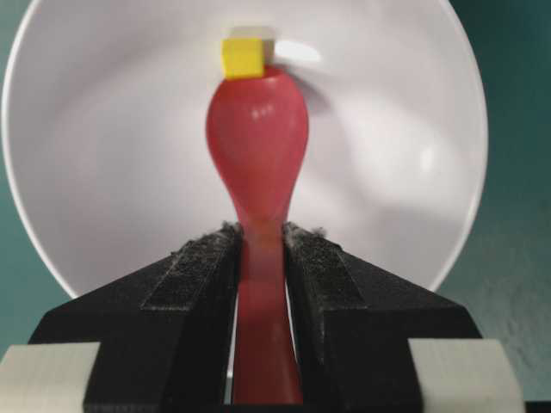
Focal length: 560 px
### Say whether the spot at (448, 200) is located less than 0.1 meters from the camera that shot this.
no

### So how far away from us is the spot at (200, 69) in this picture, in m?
approximately 0.23 meters

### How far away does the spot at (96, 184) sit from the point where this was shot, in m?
approximately 0.22 meters

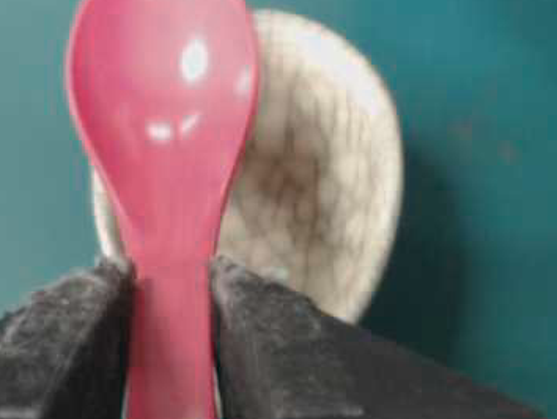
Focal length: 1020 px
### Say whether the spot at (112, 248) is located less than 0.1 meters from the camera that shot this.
no

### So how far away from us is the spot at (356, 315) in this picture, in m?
approximately 0.20 meters

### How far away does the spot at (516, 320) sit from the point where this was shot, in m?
approximately 0.23 meters

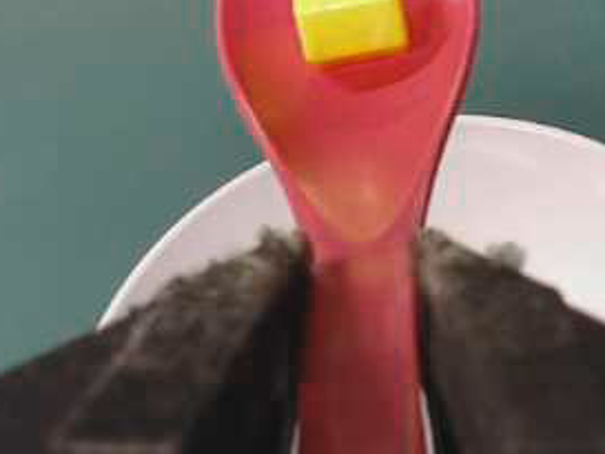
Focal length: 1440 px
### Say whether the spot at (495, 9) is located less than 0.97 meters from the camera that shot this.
yes

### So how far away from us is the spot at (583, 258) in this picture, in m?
approximately 0.36 meters

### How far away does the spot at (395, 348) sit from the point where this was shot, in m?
approximately 0.16 meters

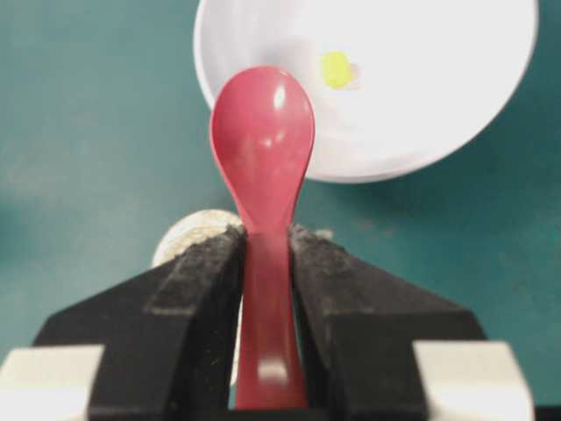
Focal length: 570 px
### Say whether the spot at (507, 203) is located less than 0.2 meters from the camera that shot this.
no

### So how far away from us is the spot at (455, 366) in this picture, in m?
approximately 0.08 meters

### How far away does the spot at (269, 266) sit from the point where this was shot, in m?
approximately 0.16 meters

